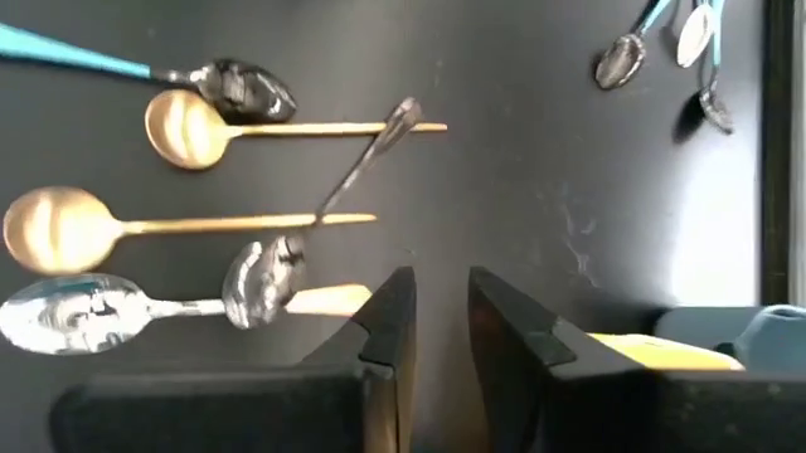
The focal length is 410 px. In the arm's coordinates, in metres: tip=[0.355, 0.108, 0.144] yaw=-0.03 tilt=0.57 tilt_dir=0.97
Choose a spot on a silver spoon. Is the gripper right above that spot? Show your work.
Silver spoon: at (267, 268)
Spot straight below the gripper: (338, 281)
Offset right in the image ≈ -0.042 m
Offset up in the image ≈ 0.008 m
Image right, in the arm's axes = (cos(yaw), sin(yaw)) = (cos(-0.03), sin(-0.03)) = (1.000, -0.030)
Image up, in the arm's axes = (-sin(yaw), cos(yaw)) = (0.030, 1.000)
Move = offset right × image right + offset up × image up = -0.042 × (1.000, -0.030) + 0.008 × (0.030, 1.000) = (-0.042, 0.009) m
Target = tip + move = (0.355, 0.108) + (-0.042, 0.009) = (0.313, 0.117) m
Distance to move = √((-0.042)² + 0.009²) = 0.043 m
Lined up (within 0.02 m)? 0.043 ≥ 0.02, so no
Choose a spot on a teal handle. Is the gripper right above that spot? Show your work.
Teal handle: at (23, 44)
Spot straight below the gripper: (338, 281)
Offset right in the image ≈ -0.155 m
Offset up in the image ≈ 0.111 m
Image right, in the arm's axes = (cos(yaw), sin(yaw)) = (cos(-0.03), sin(-0.03)) = (1.000, -0.030)
Image up, in the arm's axes = (-sin(yaw), cos(yaw)) = (0.030, 1.000)
Move = offset right × image right + offset up × image up = -0.155 × (1.000, -0.030) + 0.111 × (0.030, 1.000) = (-0.152, 0.116) m
Target = tip + move = (0.355, 0.108) + (-0.152, 0.116) = (0.203, 0.224) m
Distance to move = √((-0.152)² + 0.116²) = 0.191 m
Lined up (within 0.02 m)? 0.191 ≥ 0.02, so no
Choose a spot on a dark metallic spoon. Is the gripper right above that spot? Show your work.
Dark metallic spoon: at (620, 63)
Spot straight below the gripper: (338, 281)
Offset right in the image ≈ 0.234 m
Offset up in the image ≈ 0.182 m
Image right, in the arm's axes = (cos(yaw), sin(yaw)) = (cos(-0.03), sin(-0.03)) = (1.000, -0.030)
Image up, in the arm's axes = (-sin(yaw), cos(yaw)) = (0.030, 1.000)
Move = offset right × image right + offset up × image up = 0.234 × (1.000, -0.030) + 0.182 × (0.030, 1.000) = (0.239, 0.175) m
Target = tip + move = (0.355, 0.108) + (0.239, 0.175) = (0.594, 0.283) m
Distance to move = √(0.239² + 0.175²) = 0.296 m
Lined up (within 0.02 m)? 0.296 ≥ 0.02, so no
